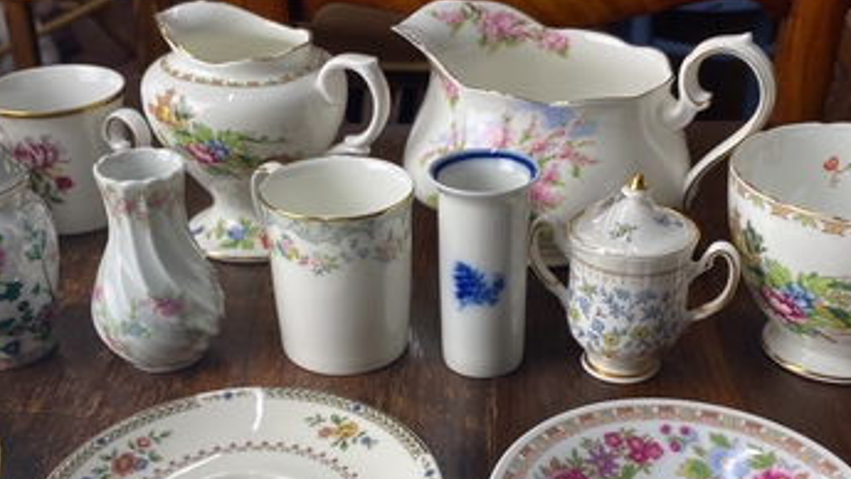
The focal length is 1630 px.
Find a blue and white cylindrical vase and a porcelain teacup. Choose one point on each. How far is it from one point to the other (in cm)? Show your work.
Blue and white cylindrical vase: at (484, 258), depth ~ 60.5 cm
Porcelain teacup: at (339, 258), depth ~ 60.5 cm
Gap across the image ~ 5.4 cm
Depth gap = 60.5 - 60.5 = 0.0 cm
Total distance = sqrt(gap across the image**2 + depth gap**2) = sqrt(5.4**2 + 0.0**2) = 5.4 cm
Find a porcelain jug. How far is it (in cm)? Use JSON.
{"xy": [566, 104], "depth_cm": 64.3}
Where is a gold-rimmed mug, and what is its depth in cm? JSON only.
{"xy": [62, 134], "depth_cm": 71.3}
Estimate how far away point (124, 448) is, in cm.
58.7
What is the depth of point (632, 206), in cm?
60.1
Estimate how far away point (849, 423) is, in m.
0.603
